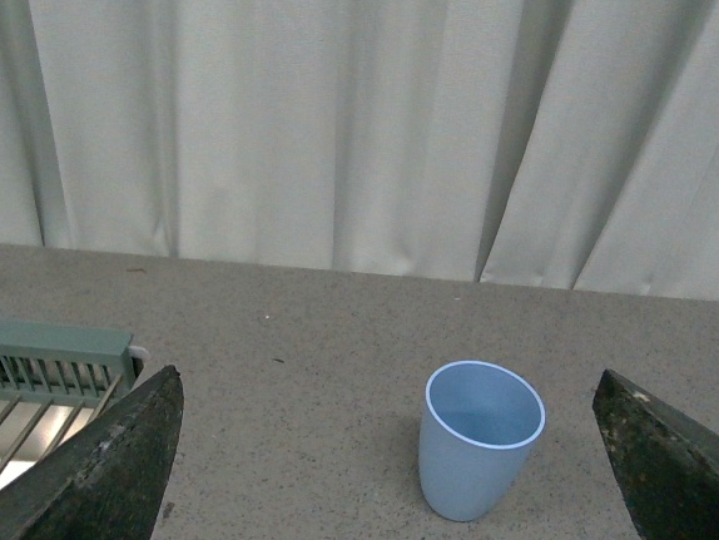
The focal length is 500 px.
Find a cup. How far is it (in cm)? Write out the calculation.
Location: (482, 424)
Edges: (470, 518), (490, 363)
Span in pixels = sqrt((490 - 470)**2 + (518 - 363)**2) = 156 px
Actual span ~ 11.1 cm
Distance = focal length * actual span / span in pixels = 500 * 11.1 / 156 = 35.6 cm
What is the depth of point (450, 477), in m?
0.331
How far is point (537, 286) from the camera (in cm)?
65.2
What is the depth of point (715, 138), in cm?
52.6
